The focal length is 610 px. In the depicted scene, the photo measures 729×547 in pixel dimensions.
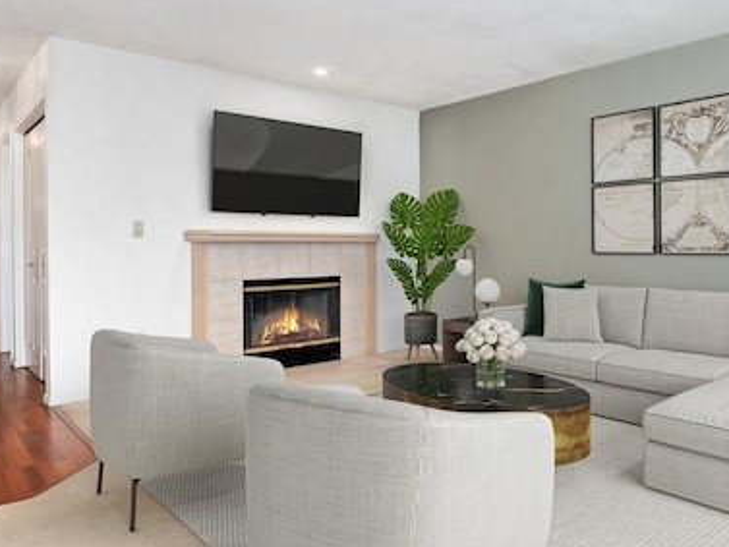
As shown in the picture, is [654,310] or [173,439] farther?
[654,310]

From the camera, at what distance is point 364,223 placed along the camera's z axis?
6095 millimetres

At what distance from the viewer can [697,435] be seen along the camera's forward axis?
2.51m

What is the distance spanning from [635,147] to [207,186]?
11.2 feet

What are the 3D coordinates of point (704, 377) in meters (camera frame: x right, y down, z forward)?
(1.91, 0.59, 3.27)

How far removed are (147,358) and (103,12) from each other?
97.2 inches

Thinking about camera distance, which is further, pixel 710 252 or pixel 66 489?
pixel 710 252

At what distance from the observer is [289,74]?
520 centimetres

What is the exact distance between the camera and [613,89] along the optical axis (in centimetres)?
461

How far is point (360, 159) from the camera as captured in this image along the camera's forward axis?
5901 mm

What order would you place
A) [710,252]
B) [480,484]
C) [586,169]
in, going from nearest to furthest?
[480,484]
[710,252]
[586,169]

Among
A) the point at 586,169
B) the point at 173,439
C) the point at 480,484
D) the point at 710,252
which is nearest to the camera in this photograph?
the point at 480,484

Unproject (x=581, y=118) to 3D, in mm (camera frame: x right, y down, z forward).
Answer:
(1816, -1296, 4883)

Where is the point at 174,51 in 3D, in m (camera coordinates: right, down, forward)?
(-1.38, -1.66, 4.64)

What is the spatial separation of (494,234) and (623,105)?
5.65 ft

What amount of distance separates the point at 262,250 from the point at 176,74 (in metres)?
1.58

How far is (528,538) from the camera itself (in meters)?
1.73

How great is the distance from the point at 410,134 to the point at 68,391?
12.8 ft

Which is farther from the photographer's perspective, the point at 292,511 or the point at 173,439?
the point at 173,439

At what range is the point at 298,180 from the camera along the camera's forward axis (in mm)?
5537

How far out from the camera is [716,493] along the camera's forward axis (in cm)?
248

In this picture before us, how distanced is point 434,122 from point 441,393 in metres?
3.98

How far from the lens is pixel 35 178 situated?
526 cm
